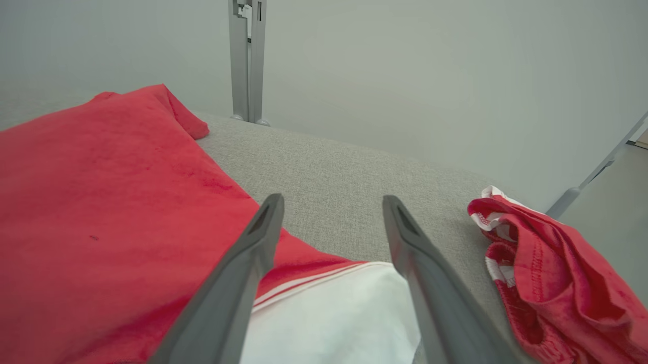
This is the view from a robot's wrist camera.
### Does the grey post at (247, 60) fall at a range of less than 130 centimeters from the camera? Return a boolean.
True

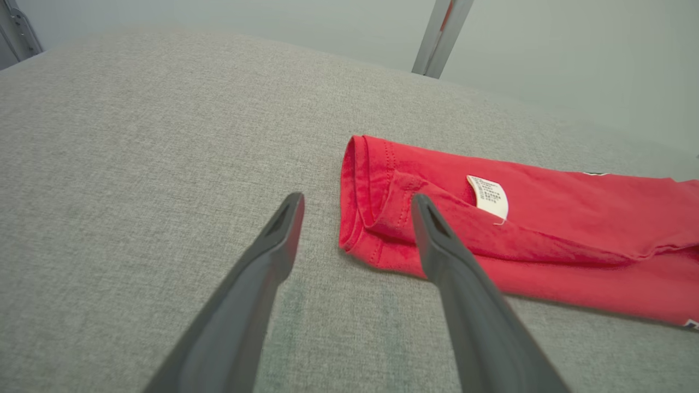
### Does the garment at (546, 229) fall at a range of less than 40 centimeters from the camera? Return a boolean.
True

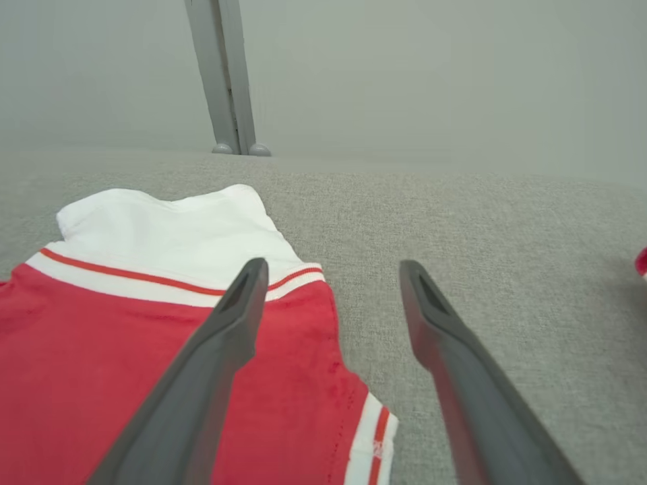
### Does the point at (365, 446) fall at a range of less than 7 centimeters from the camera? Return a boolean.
False

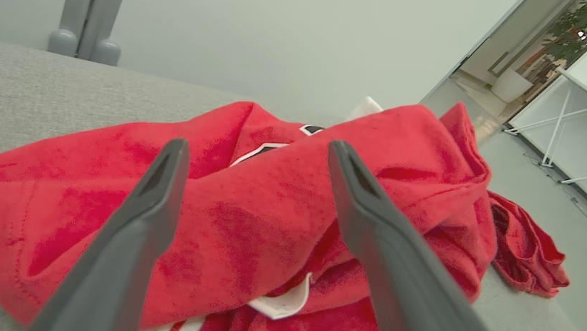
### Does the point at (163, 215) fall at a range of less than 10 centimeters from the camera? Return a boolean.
True

